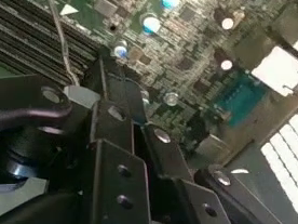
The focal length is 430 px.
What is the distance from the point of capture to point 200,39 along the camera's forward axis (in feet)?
0.73

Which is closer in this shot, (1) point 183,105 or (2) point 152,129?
(2) point 152,129

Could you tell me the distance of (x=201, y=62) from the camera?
229mm

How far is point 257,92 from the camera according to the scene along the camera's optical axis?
0.23 metres

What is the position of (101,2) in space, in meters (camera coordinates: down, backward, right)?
(-0.051, -0.198, -0.022)

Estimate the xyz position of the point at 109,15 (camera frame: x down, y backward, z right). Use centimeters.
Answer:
(-4.6, -20.2, -1.9)

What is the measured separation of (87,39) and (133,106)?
8.5 cm

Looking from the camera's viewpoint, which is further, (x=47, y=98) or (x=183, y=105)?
(x=183, y=105)

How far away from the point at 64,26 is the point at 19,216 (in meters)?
0.15

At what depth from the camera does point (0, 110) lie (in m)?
0.09

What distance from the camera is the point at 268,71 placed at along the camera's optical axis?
204 mm

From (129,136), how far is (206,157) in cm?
12.5

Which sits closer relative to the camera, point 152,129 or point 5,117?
point 5,117

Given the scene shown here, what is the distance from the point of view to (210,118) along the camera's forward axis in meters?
0.24

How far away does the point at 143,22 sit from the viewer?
20.6 centimetres

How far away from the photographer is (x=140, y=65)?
8.85 inches
